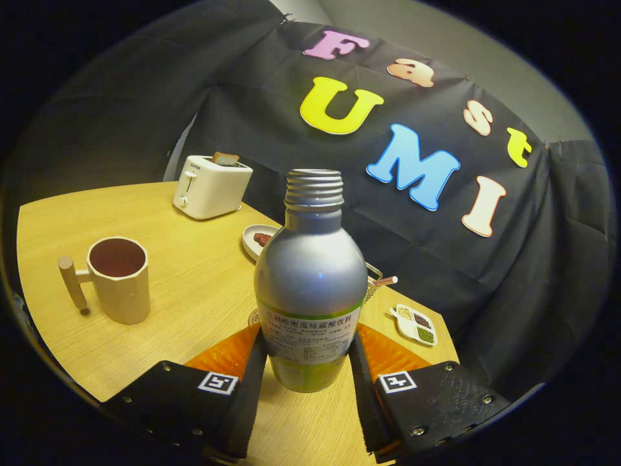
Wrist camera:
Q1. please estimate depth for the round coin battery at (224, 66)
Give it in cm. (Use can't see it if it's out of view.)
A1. can't see it

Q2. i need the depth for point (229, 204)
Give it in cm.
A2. ~61 cm

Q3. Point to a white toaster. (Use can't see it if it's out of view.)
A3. (211, 185)

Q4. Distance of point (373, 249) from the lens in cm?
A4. ~77 cm

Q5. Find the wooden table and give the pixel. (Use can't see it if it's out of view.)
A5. (189, 291)

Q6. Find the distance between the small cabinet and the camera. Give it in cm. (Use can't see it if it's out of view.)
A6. can't see it

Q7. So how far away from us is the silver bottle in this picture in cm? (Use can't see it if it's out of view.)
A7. ~9 cm

